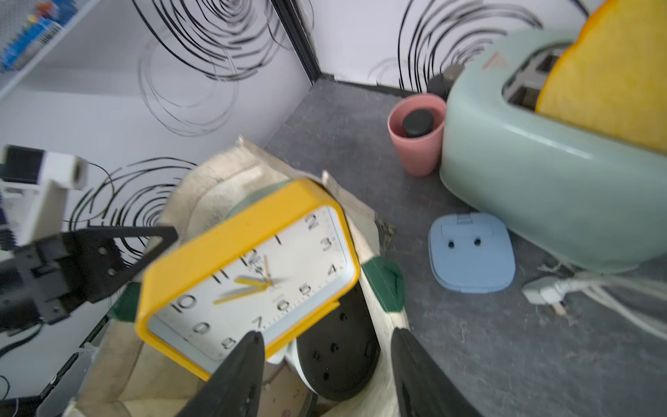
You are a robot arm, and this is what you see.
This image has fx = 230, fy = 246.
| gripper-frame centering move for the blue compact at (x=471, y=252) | 17.8 cm to the right; 8.8 cm down |
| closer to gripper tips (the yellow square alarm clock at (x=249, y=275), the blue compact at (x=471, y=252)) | yellow square alarm clock |
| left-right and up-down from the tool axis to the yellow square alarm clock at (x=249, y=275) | 5.4 cm to the left; 2.2 cm down |
